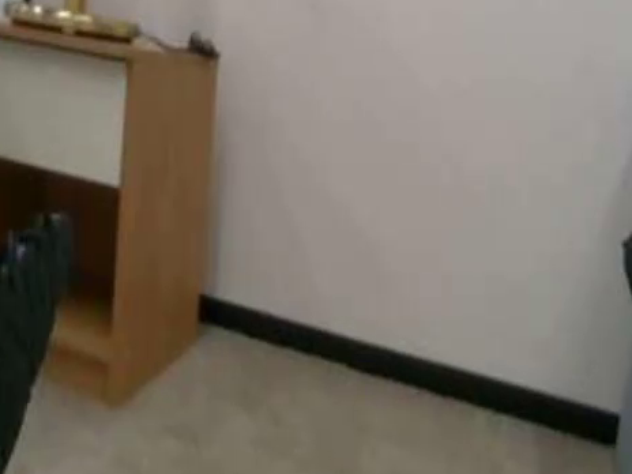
<question>How far would I have to move to get from the surface at (125, 285) to the surface at (218, 207) in a straight line?
A) 0.3 ft
B) 1.2 ft
C) 0.6 ft
D) 0.1 ft</question>
<answer>B</answer>
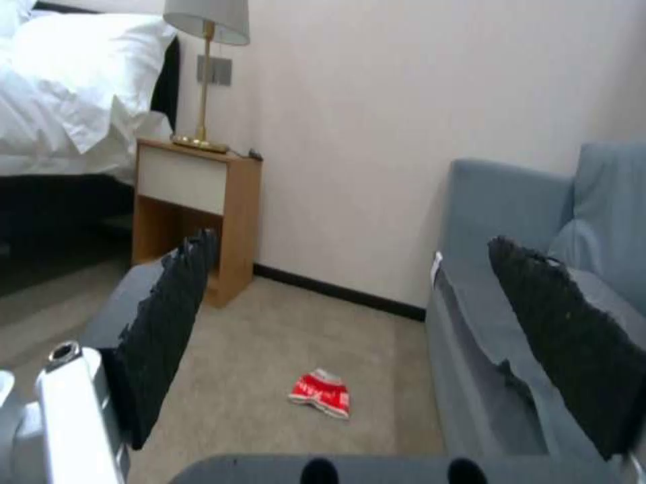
<question>How far would I have to move to get from the surface at (576, 122) to the red-and-white packet near (321, 394) in a straight line?
A) 4.3 ft
B) 7.3 ft
C) 12.4 ft</question>
<answer>A</answer>
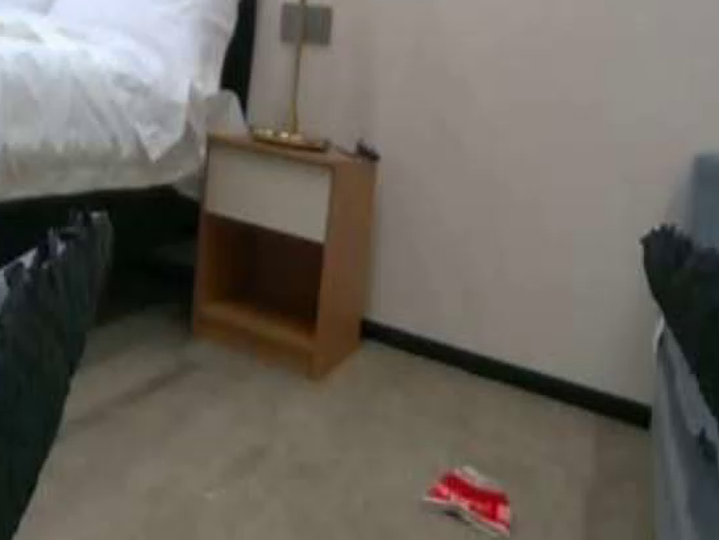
<question>How far would I have to move to get from the surface at (594, 210) to the packet near (474, 497) in a straight line?
A) 2.6 ft
B) 5.2 ft</question>
<answer>A</answer>
